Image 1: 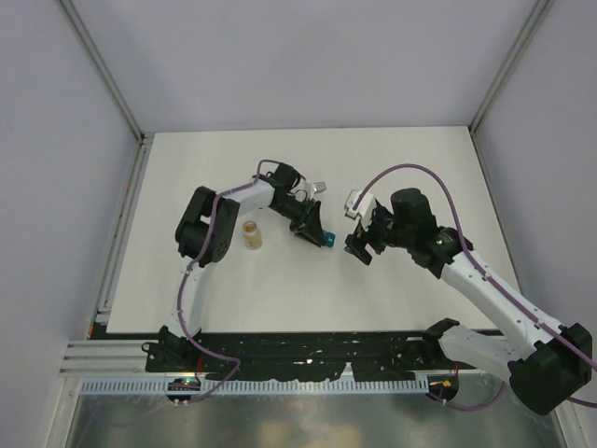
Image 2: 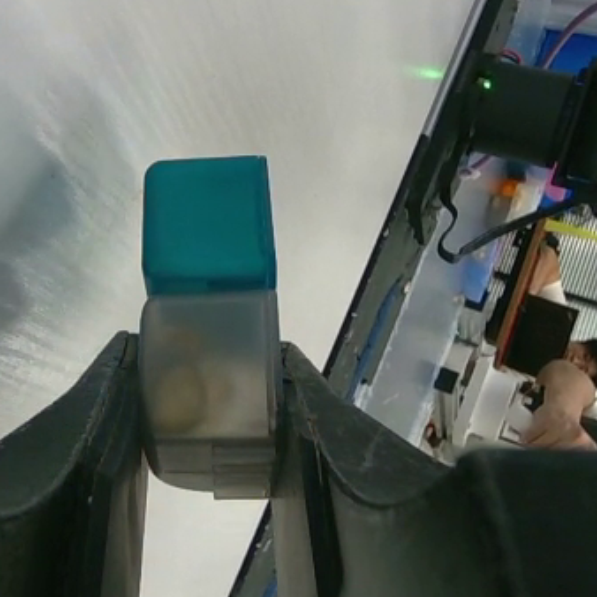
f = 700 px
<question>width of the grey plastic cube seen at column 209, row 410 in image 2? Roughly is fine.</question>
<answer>0.02 m.</answer>
